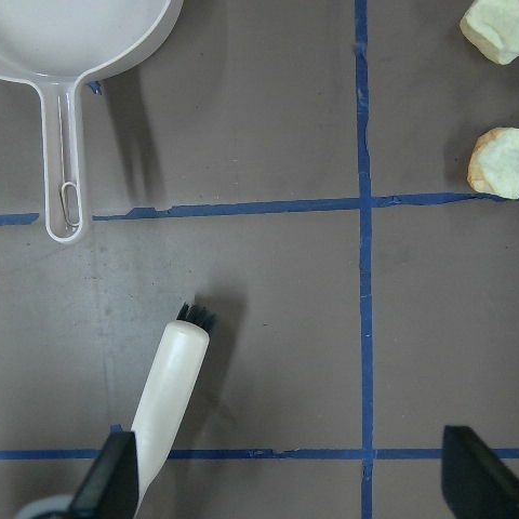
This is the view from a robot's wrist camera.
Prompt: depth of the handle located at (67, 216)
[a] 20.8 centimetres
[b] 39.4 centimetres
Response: [b]

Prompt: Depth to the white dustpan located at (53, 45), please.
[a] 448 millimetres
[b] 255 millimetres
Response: [a]

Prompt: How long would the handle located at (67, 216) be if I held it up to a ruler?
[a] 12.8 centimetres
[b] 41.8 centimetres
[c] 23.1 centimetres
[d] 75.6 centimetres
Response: [a]

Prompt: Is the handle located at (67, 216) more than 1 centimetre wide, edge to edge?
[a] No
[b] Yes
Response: [b]

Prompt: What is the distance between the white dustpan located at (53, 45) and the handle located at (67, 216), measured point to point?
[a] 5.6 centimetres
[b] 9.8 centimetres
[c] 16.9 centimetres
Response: [c]

